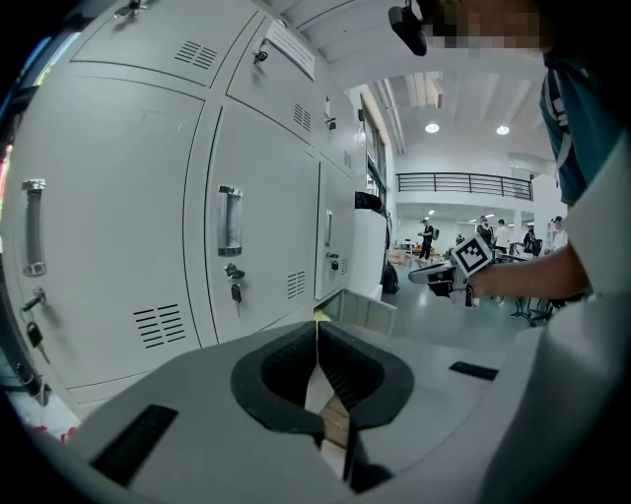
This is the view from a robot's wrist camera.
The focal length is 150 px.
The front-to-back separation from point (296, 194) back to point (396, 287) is 188.5 cm.
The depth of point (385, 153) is 498.0 cm.
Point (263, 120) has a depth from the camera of 24.1 cm.
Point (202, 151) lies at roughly 16.8 cm from the camera.
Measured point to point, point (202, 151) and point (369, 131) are 528.9 cm apart.
